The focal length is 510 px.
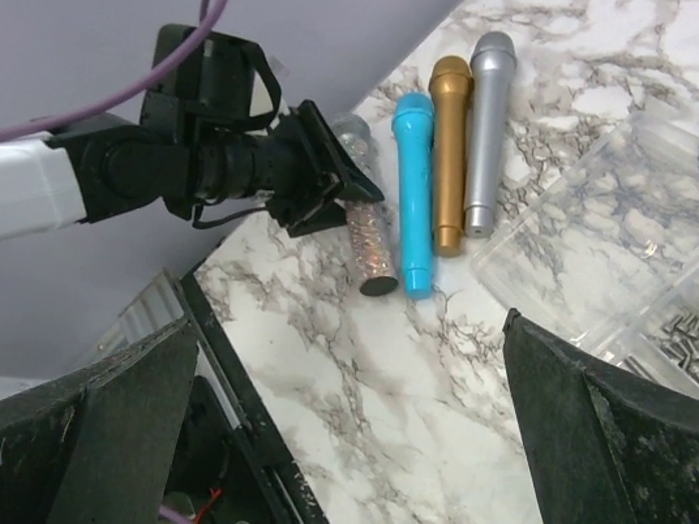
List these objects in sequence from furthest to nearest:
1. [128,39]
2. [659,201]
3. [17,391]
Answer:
[17,391] > [128,39] > [659,201]

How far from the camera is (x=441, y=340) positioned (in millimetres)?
462

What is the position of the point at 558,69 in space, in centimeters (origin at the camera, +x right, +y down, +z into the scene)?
(22.1, -20.3, 52.8)

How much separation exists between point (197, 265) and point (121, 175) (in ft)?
1.306

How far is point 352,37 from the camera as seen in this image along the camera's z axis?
657 mm

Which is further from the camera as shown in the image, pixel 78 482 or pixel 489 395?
pixel 489 395

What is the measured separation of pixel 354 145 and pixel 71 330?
45.7cm

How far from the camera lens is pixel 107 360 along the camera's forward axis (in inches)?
4.47

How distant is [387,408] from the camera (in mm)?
460

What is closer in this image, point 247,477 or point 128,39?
point 247,477

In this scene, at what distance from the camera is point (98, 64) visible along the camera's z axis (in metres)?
0.534

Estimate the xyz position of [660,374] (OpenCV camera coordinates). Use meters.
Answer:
(0.223, 0.081, 0.355)

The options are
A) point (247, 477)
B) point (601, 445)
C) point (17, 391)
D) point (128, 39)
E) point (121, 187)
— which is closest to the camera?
point (601, 445)

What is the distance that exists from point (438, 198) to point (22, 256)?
488 mm

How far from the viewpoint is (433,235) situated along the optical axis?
49.9cm

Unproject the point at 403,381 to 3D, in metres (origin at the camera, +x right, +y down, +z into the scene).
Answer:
(0.049, 0.108, 0.463)

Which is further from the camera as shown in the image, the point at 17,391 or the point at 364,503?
the point at 17,391

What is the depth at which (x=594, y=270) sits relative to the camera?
1.374 feet

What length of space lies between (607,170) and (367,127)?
0.888 feet

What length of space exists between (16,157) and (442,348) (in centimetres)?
34.6

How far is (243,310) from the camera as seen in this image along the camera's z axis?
607 millimetres

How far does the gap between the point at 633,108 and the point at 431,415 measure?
13.32 inches

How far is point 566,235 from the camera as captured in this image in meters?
0.444
